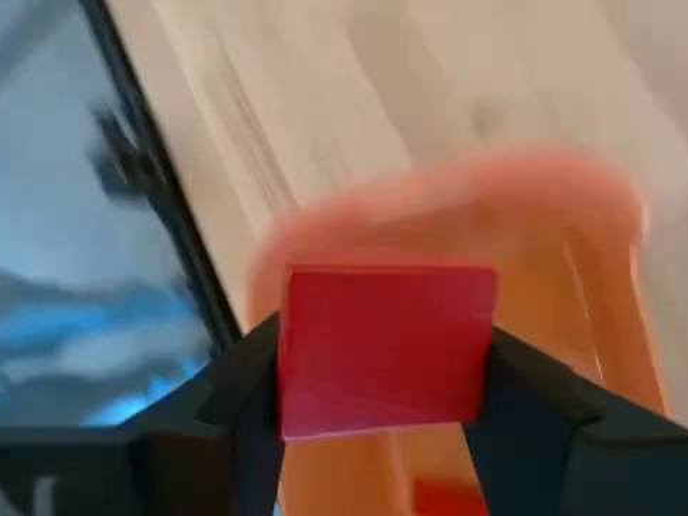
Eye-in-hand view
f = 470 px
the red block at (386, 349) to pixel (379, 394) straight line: 0.9 centimeters.
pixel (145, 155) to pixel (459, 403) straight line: 41.8 centimeters.
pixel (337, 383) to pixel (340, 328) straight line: 1.0 centimeters.
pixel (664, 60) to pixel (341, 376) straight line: 29.4 centimeters.
